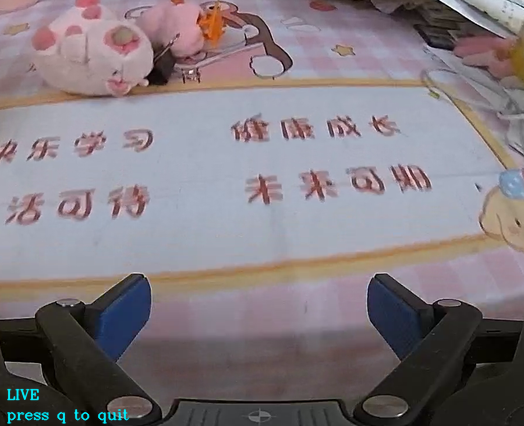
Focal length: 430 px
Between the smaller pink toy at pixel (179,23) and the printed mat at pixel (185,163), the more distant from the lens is the smaller pink toy.
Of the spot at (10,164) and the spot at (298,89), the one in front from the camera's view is the spot at (10,164).
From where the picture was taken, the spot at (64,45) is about 31.2 cm away.
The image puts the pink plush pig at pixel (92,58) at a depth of 31.8 cm.
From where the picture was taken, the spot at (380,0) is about 53.6 cm away.
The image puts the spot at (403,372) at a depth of 6.8 cm.
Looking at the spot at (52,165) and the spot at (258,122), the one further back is the spot at (258,122).
